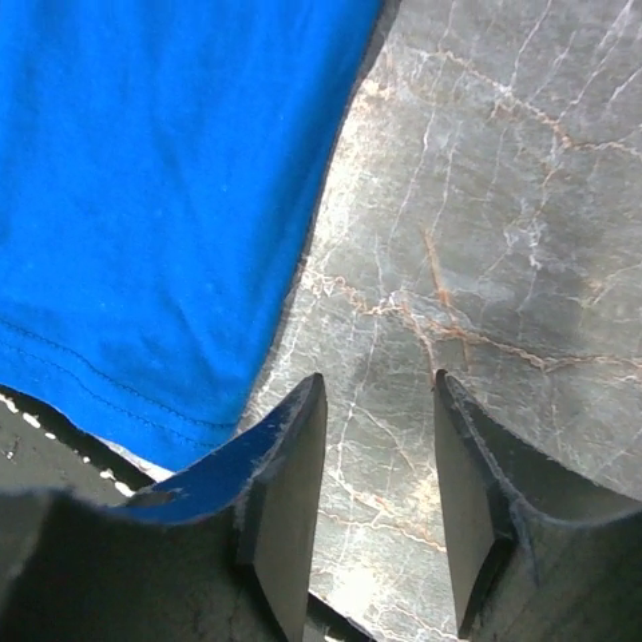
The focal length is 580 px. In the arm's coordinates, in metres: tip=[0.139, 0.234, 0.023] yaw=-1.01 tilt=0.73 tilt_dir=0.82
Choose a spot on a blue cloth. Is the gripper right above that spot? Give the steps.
Blue cloth: pixel (74, 157)
Going straight down, the gripper lands at: (391, 371)
Offset right in the image ≈ -0.094 m
Offset up in the image ≈ 0.061 m
Image right, in the arm's axes = (cos(yaw), sin(yaw)) = (cos(-1.01), sin(-1.01)) = (0.532, -0.847)
Image up, in the arm's axes = (-sin(yaw), cos(yaw)) = (0.847, 0.532)
Move = offset right × image right + offset up × image up = -0.094 × (0.532, -0.847) + 0.061 × (0.847, 0.532) = (0.002, 0.112) m
Goal = tip + move = (0.139, 0.234) + (0.002, 0.112) = (0.141, 0.346) m
Distance to move = √(0.002² + 0.112²) = 0.112 m
Lined up (within 0.02 m)? 0.112 ≥ 0.02, so no
